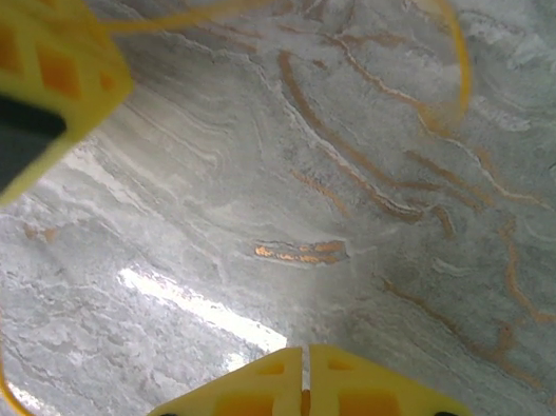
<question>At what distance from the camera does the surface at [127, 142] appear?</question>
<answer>0.117 metres</answer>
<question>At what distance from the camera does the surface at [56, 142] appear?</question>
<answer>0.076 metres</answer>
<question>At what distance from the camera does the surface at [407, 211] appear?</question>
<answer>0.097 metres</answer>
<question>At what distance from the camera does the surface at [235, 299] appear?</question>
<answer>0.111 metres</answer>
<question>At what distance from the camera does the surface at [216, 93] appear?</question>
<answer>0.108 metres</answer>
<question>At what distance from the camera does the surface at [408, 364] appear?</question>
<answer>0.099 metres</answer>
